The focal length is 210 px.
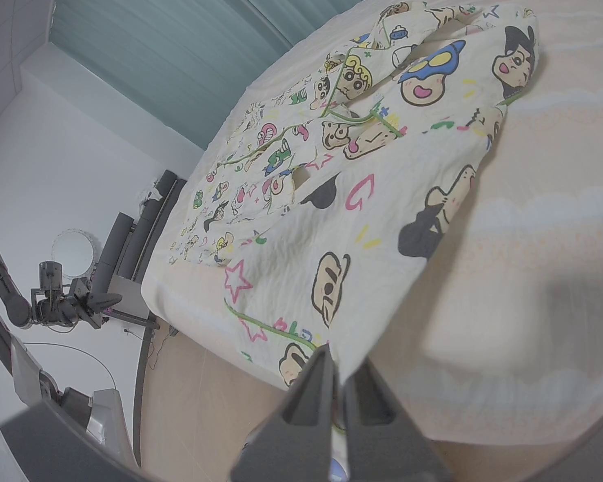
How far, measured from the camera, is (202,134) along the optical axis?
214.6cm

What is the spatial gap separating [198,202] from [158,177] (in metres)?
2.224

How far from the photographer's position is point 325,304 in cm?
10.0

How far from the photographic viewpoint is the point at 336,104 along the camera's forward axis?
19.6 cm

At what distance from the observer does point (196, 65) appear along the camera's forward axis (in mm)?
1373

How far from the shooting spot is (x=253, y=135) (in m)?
0.352

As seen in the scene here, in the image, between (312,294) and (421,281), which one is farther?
(312,294)

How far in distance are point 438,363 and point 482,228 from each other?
2.47 inches

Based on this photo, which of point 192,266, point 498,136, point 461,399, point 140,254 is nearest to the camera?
point 461,399

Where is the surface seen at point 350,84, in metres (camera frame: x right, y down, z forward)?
(0.045, -0.158, 0.178)

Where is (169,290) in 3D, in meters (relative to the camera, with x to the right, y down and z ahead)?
(-0.264, 0.098, 0.387)

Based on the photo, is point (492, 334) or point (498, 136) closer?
point (492, 334)

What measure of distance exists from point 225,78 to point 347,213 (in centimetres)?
205.7

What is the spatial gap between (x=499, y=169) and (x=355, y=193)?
0.079m

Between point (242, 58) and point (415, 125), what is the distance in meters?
1.879

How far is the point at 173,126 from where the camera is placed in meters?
2.068

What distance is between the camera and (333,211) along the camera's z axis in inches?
4.52

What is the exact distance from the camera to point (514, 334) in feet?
0.167

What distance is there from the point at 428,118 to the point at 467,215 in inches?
2.35

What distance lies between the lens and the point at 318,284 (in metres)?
0.107

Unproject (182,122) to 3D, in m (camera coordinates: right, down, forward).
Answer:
(-1.354, -1.276, 2.007)

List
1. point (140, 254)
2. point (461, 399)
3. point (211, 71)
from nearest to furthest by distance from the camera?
point (461, 399), point (211, 71), point (140, 254)

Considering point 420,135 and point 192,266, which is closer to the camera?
point 420,135
